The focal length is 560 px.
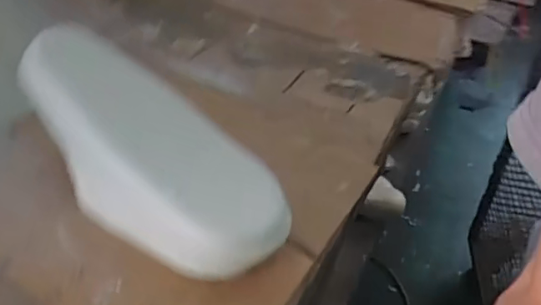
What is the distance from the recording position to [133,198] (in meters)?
0.790

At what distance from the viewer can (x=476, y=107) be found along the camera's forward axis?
242.0cm

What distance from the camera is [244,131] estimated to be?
3.413ft

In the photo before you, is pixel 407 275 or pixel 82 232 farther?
pixel 407 275

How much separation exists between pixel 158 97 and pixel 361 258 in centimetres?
114.1

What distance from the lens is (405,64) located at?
138.8 cm

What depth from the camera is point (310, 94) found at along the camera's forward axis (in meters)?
1.162

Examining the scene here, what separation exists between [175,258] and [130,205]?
9.9cm

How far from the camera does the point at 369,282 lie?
5.675 feet

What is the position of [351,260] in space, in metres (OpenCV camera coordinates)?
(0.255, 0.341, 1.754)

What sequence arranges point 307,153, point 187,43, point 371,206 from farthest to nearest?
point 371,206
point 187,43
point 307,153

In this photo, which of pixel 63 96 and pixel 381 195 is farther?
pixel 381 195

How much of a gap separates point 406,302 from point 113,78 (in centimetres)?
124.1

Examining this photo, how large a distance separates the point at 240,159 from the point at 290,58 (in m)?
0.629

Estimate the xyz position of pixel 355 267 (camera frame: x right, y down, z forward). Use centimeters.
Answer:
(26.8, 36.4, 174.7)

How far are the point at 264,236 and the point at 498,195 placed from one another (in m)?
1.001

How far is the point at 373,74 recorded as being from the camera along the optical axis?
4.237ft

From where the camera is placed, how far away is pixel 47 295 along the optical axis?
29.96 inches

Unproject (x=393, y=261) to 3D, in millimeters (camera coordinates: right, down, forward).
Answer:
(405, 357, 1818)

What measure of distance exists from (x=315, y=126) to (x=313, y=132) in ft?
0.070

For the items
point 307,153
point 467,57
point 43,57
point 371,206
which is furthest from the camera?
point 467,57

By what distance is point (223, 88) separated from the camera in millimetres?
1227

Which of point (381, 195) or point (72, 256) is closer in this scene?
point (72, 256)
